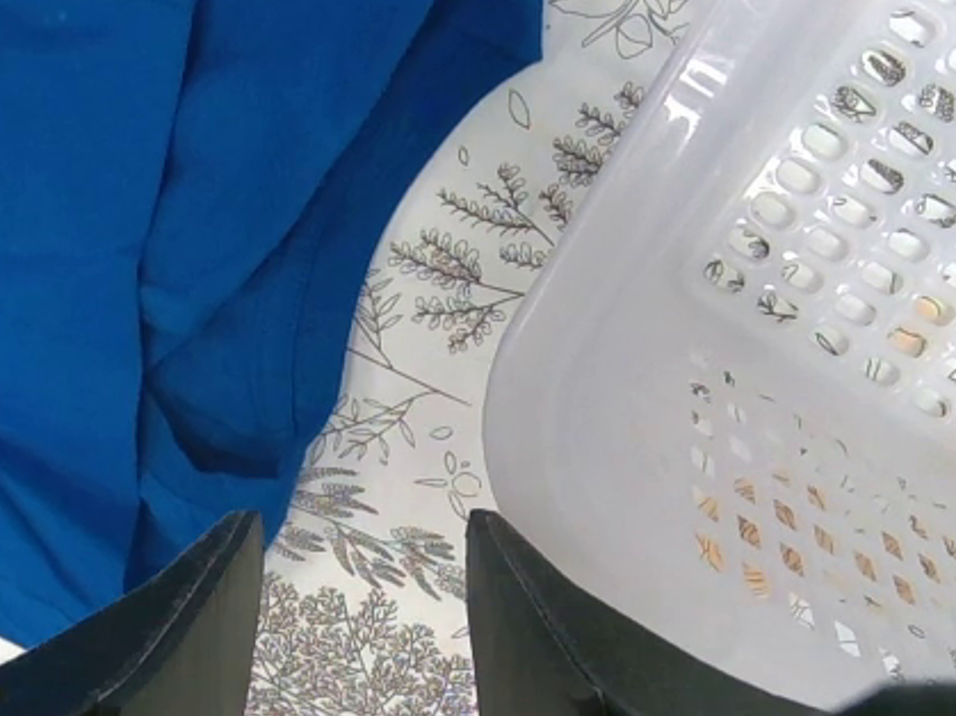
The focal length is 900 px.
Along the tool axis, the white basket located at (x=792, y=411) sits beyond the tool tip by 2.5 in.
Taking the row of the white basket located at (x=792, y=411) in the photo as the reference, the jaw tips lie below it.
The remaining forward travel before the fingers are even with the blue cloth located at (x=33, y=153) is 4.6 in.
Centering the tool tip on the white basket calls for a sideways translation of 4.2 in to the right.
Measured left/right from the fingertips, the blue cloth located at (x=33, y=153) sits 3.4 in to the left.
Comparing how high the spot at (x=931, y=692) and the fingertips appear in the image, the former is lower.
